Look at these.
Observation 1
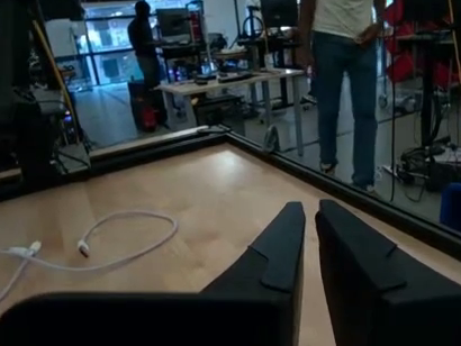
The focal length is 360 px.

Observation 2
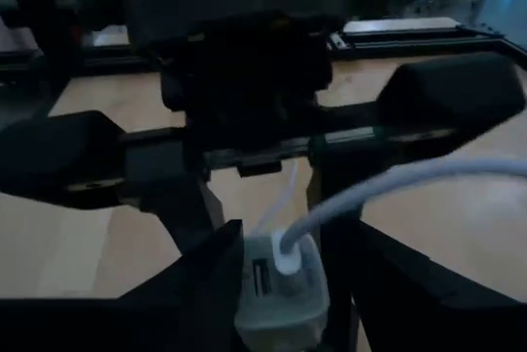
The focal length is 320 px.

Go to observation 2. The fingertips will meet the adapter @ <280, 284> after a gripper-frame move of 0 cm to the left, 0 cm down and 2 cm back.
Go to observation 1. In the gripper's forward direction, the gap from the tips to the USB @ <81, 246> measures 28 cm.
